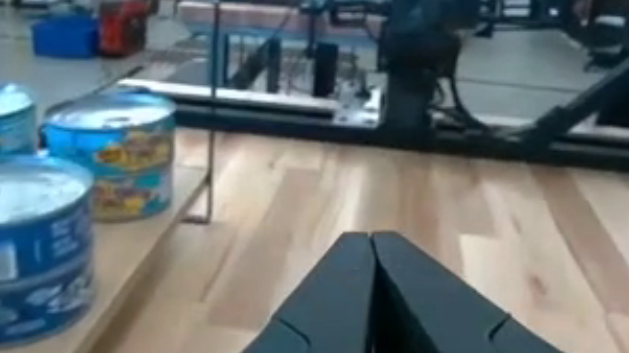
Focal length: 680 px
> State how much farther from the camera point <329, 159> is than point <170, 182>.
24.4 cm
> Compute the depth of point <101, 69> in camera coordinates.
406.6 cm
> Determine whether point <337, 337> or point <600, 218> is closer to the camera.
point <337, 337>
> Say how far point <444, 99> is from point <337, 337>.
75.0 cm
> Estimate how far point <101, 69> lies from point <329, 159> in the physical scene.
364.6 cm
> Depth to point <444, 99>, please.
79.7 cm
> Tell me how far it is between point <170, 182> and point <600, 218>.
39.3 cm
